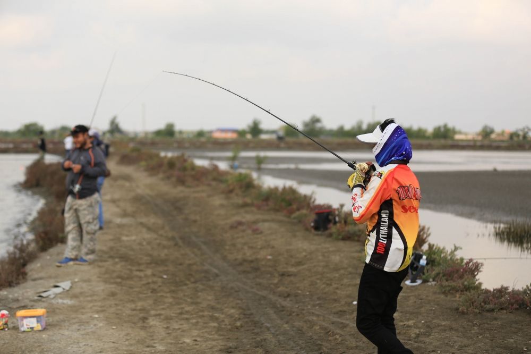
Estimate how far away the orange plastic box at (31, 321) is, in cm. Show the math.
Edges: (15, 316), (46, 316)
True size ≈ 34.2 cm
Size in the image = 46 - 15 = 31 px
Focal length ≈ 550 px
Distance = focal length * true size / size in the image = 550 * 34.2 / 31 = 606.8 cm
